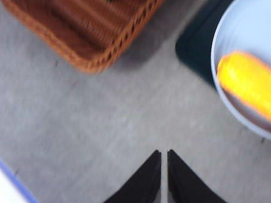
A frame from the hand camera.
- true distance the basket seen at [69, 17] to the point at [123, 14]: 0.081 m
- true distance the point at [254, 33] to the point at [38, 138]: 0.326 m
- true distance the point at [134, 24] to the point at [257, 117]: 0.183 m
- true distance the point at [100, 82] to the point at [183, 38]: 0.132 m
